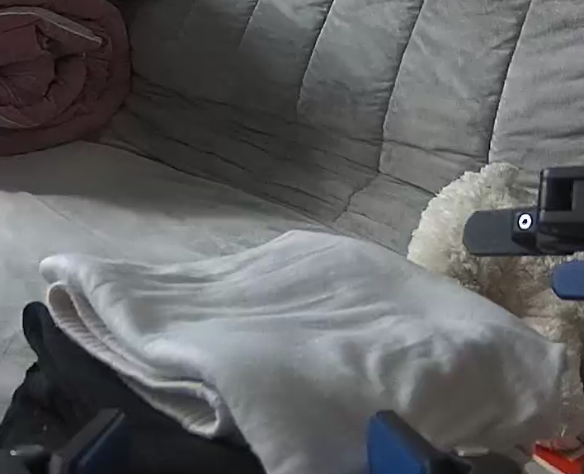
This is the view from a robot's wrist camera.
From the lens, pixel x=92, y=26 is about 0.963 m away.
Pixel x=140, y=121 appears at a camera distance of 1.003 m.
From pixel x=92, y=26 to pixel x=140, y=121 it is 0.185 m.
